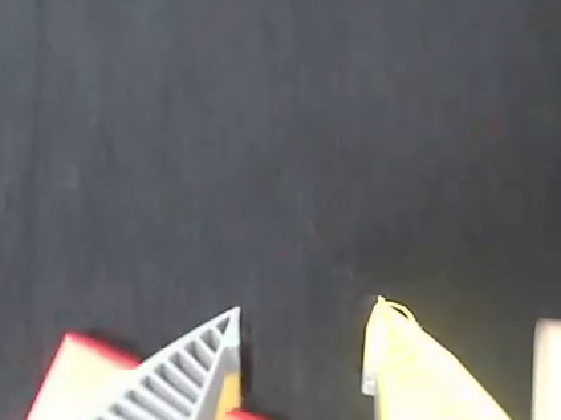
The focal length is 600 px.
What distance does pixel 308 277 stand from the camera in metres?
0.182

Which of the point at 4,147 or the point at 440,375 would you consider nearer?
the point at 440,375

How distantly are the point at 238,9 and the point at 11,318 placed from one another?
0.118 m

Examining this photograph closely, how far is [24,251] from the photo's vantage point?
0.607 ft

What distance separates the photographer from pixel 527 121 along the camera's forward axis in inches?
7.37

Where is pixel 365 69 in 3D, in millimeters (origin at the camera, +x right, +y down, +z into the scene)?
(26, -44, 190)

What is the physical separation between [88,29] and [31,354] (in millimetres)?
102

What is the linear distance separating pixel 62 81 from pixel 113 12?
27mm

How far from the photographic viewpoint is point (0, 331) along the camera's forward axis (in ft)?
0.597

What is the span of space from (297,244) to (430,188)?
1.73 inches

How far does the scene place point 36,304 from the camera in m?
0.183

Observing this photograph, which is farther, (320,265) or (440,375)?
(320,265)

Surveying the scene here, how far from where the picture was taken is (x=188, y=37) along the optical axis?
0.192 metres

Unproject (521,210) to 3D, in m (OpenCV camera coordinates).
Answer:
(0.073, 0.000, 0.184)

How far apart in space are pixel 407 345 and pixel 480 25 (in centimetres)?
11.7

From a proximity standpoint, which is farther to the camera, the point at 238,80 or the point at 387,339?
the point at 238,80

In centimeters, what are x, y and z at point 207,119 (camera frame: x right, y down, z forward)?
(-2.3, -2.8, 18.9)

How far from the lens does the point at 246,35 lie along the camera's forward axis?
0.192 metres

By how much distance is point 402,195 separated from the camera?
18.5cm

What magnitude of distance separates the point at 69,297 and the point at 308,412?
80mm

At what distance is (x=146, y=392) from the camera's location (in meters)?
0.100
